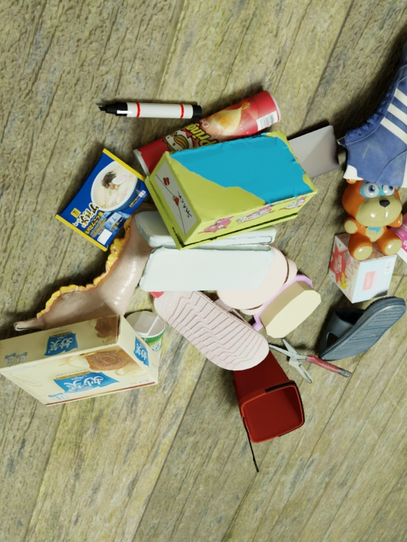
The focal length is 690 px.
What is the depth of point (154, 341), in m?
1.150
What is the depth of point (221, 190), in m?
0.951
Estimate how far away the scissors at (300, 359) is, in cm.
140.0
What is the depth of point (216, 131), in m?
0.979
